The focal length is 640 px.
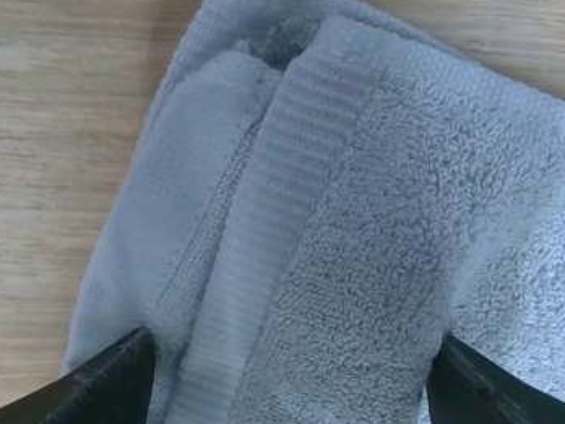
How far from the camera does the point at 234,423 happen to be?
0.134 meters

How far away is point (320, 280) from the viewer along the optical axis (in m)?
0.131

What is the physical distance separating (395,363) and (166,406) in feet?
0.170

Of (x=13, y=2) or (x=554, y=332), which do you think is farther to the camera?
(x=554, y=332)

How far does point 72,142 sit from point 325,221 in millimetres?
55

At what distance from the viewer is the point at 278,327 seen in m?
0.132

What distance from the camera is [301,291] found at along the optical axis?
0.431 feet

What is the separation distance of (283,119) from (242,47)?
0.052 feet

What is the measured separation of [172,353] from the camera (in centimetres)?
13.9

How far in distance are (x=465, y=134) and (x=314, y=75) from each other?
0.110 feet

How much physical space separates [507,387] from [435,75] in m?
0.062

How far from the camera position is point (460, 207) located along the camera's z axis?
134 millimetres

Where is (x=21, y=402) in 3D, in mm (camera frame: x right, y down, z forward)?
(-40, 29, 98)

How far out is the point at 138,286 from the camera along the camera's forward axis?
13.8cm

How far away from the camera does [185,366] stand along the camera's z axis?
5.39 inches

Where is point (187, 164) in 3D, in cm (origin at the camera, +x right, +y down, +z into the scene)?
(-1.9, -0.9, 13.1)

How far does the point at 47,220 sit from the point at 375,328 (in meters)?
0.075

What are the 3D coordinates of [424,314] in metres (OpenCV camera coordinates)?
(0.031, 0.022, 0.135)

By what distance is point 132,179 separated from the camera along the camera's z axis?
13.4 centimetres
